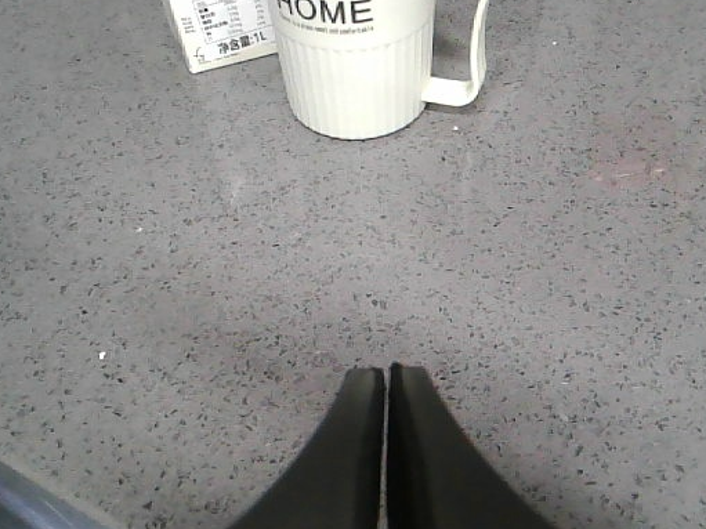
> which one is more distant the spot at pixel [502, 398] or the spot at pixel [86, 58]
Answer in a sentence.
Depth comparison of the spot at pixel [502, 398] and the spot at pixel [86, 58]: the farther is the spot at pixel [86, 58].
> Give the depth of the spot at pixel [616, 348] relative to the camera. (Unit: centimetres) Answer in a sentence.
From the lens, the spot at pixel [616, 348] is about 25.5cm away.
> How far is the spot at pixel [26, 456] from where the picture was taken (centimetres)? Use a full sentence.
The camera's distance to the spot at pixel [26, 456] comes out to 24.6cm.
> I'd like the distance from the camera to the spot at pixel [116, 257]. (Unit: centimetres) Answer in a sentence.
Relative to the camera, the spot at pixel [116, 257] sits at a depth of 30.3cm.
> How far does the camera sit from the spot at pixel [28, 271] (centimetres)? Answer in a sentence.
From the viewpoint of this photo, the spot at pixel [28, 271] is 30.1cm away.
